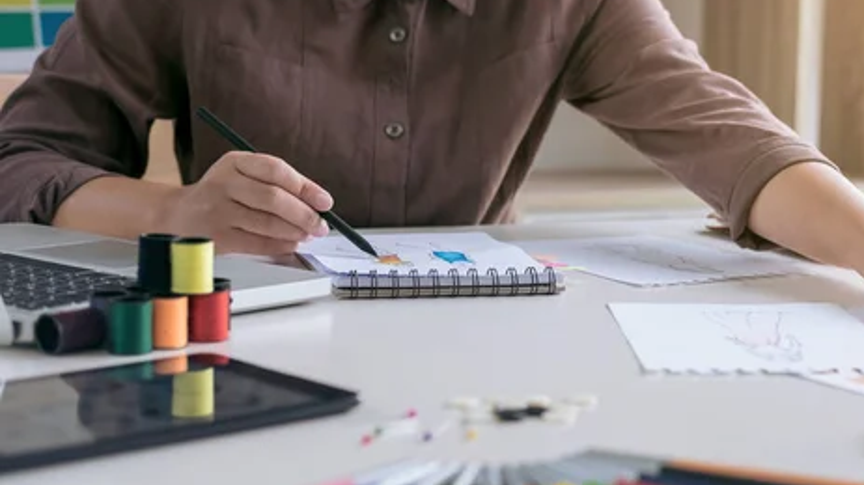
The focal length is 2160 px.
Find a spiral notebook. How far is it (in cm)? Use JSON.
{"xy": [432, 267], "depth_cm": 146.9}
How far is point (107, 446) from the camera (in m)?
1.006
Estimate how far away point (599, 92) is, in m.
1.875
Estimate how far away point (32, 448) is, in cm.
99.8
